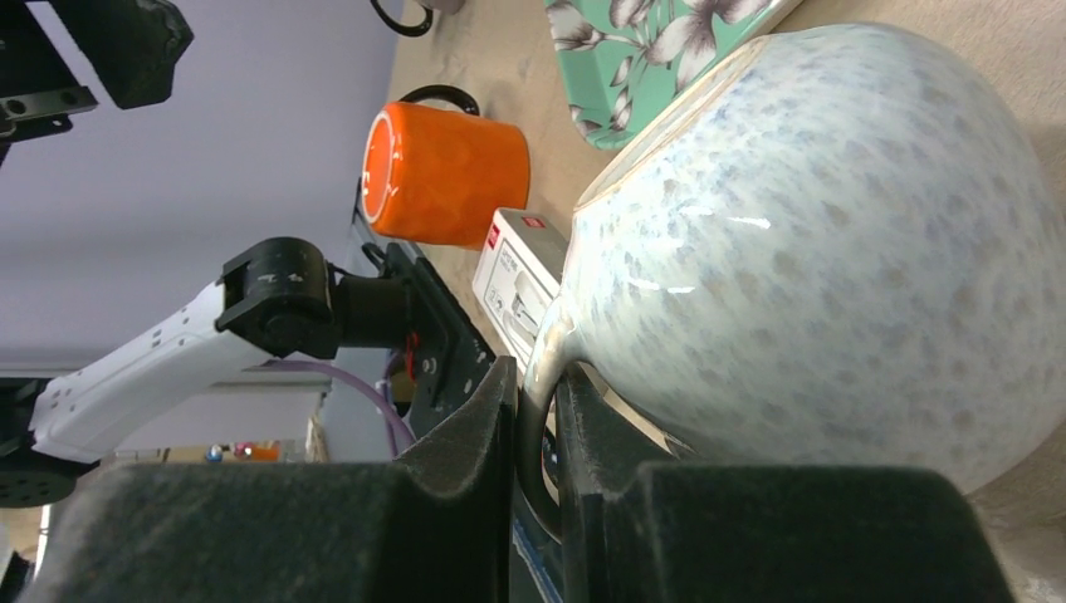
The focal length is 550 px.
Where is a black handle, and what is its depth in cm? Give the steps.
Pixel: (445, 93)
Edges: (411, 90), (476, 103)
Apparent span = √((476 - 411)² + (103 - 90)²) = 66 px
Actual span ≈ 4.7 cm
Distance from the camera = focal length · actual span / apparent span = 550 · 4.7 / 66 = 39.2 cm
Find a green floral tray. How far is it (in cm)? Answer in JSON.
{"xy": [637, 47], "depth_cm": 25.7}
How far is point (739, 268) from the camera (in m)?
0.09
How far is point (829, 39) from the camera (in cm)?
9.5
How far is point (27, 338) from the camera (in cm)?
63.4
